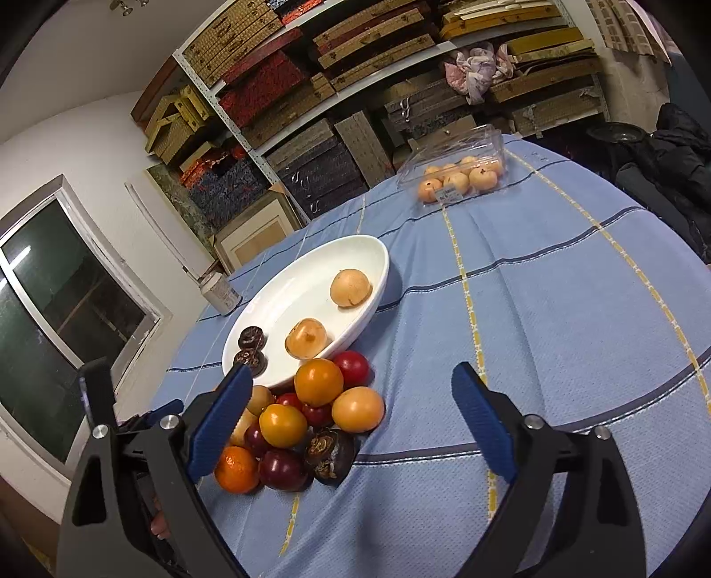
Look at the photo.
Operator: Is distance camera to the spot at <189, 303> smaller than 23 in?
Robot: no
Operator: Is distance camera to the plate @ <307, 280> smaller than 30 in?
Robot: yes
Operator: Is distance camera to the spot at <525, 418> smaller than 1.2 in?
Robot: no
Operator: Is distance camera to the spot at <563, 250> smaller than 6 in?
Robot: no
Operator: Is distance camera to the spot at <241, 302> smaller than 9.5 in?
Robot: no
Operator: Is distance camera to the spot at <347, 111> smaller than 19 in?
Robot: no
